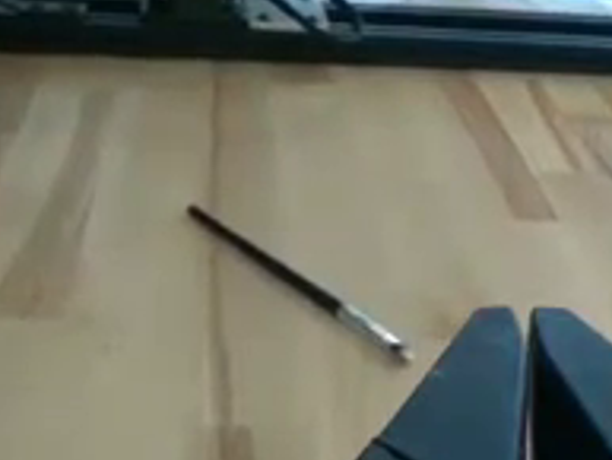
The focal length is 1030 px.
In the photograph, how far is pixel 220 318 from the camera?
407 mm

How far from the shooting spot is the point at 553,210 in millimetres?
497

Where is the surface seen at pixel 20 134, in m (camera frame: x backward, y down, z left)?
(-0.540, -0.049, 0.140)

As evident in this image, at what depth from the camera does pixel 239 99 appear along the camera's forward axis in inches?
23.63

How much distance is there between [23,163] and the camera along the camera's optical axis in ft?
1.680

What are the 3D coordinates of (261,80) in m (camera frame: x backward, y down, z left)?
(-0.628, -0.090, 0.024)

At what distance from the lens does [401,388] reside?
14.70 inches

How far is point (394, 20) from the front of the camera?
2.284ft

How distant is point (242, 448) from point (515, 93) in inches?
14.21

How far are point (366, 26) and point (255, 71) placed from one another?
0.084 meters

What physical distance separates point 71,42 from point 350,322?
1.047ft

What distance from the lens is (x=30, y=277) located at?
0.426 metres

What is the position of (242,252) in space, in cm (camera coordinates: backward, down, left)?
(-45.1, 0.9, 2.5)

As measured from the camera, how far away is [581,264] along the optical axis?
455 millimetres

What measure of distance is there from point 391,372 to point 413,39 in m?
0.332

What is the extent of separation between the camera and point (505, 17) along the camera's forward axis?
0.720m

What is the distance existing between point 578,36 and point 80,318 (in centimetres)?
44.0
